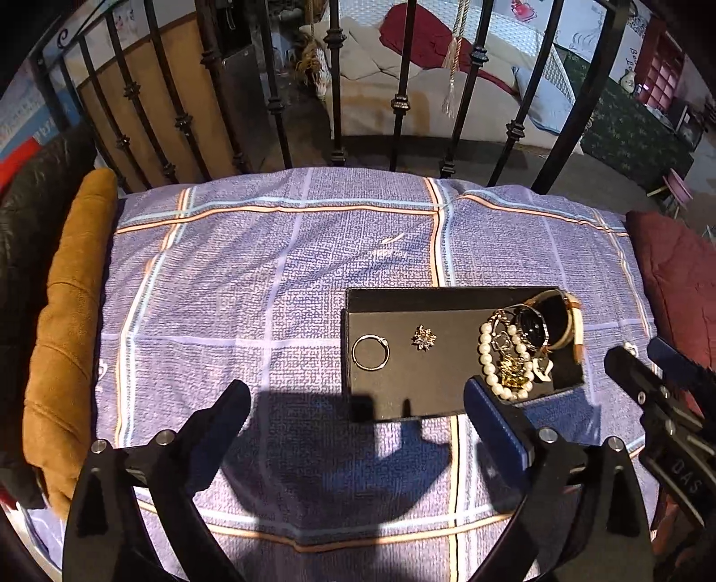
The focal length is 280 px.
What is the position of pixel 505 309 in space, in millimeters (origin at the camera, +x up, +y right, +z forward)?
(-7, 141, 235)

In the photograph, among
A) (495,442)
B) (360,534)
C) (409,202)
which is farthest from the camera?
(409,202)

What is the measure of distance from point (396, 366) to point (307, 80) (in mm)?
1004

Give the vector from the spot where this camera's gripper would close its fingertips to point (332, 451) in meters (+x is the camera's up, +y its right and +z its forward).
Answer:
(-0.076, -0.018, 0.052)

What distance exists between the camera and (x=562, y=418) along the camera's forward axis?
189mm

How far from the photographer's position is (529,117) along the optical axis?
0.735 meters

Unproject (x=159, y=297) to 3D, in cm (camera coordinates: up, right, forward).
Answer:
(0.3, -20.2, 22.8)

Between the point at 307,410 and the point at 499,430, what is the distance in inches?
5.94

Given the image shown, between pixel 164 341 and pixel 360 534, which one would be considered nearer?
pixel 360 534

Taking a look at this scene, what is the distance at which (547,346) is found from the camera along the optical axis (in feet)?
0.635

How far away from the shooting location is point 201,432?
0.070 metres

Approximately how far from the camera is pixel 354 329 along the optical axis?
0.743ft

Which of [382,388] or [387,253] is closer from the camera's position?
[382,388]

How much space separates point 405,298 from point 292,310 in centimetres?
9.4

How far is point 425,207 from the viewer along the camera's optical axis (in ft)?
0.944

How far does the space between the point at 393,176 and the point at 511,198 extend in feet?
0.516

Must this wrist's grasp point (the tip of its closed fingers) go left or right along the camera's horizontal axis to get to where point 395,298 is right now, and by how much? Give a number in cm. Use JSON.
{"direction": "right", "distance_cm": 3.0}

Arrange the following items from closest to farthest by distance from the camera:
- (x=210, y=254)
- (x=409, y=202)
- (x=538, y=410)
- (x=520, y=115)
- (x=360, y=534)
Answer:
(x=360, y=534) < (x=538, y=410) < (x=210, y=254) < (x=409, y=202) < (x=520, y=115)

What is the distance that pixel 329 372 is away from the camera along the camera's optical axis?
209mm

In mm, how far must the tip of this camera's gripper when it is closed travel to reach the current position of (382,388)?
85

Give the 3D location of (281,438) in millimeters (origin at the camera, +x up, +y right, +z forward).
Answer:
(-103, -57, 183)

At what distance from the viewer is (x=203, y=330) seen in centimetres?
21.7

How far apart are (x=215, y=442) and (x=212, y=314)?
174 mm

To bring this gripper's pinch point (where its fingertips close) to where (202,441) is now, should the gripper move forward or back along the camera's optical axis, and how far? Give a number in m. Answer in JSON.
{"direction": "back", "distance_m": 0.063}

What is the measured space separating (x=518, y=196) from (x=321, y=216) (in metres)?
0.258

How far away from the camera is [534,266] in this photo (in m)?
0.258

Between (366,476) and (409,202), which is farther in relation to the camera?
(409,202)
